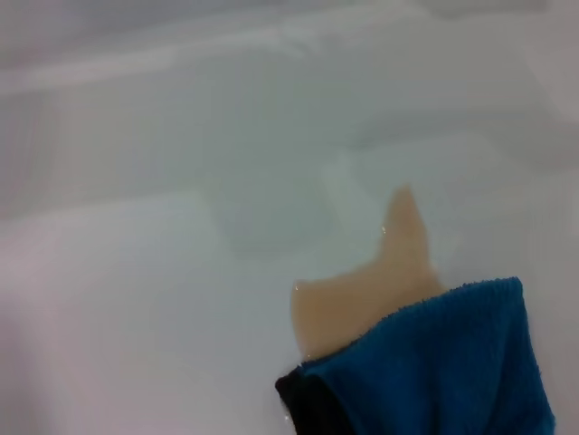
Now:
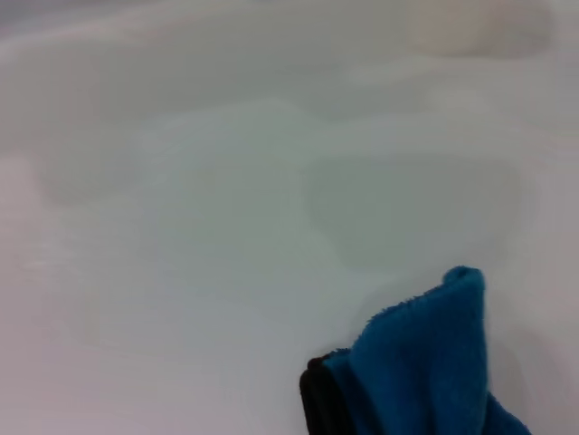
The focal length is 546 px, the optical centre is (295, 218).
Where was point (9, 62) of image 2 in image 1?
[172, 29]
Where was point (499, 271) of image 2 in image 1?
out of view
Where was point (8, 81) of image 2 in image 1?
[172, 53]
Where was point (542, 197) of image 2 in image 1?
out of view
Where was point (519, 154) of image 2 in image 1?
out of view
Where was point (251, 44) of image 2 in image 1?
[452, 27]
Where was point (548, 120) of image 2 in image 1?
out of view
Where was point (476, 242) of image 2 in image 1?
out of view
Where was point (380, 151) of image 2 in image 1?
out of view
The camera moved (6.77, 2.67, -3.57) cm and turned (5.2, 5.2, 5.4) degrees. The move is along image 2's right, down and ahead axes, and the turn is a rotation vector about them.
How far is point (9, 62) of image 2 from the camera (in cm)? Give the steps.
In image 1: (172, 29)
Lens distortion: small
Without the rotation = (172, 29) rotated by (-5.2, -5.2, -5.4) degrees = (108, 93)
Shift in x = 108 − 9 = 99 px
Pixels from centre = 108 − 295 = -187 px
Depth = (focal length × move right − pixels from centre × move ahead) / shift = (546 × 6.77 − (-187) × (-3.57)) / 99 = (3696.42 − 667.59) / 99 = 3028.83 / 99 = 30.6 cm
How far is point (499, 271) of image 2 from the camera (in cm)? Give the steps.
In image 1: out of view, so can't triangulate
Depth by eye ≈ 24.0 cm
